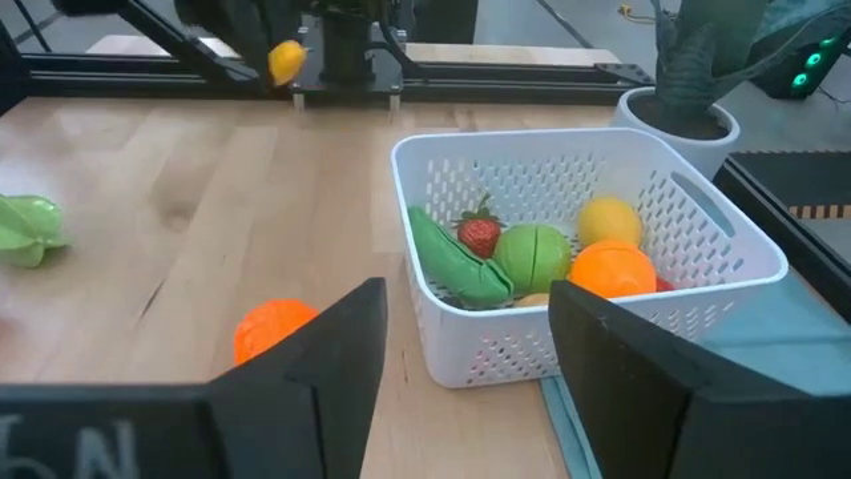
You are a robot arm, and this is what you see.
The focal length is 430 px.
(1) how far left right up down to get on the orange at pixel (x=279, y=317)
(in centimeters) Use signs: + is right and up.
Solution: -9.1, -7.0
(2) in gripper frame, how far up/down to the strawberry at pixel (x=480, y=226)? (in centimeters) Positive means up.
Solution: -4.6
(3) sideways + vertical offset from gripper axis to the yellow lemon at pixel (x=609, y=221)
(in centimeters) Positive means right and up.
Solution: +12.2, -4.3
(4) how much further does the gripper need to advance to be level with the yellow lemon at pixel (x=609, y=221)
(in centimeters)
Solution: 19.7
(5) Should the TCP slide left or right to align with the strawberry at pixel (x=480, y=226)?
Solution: right
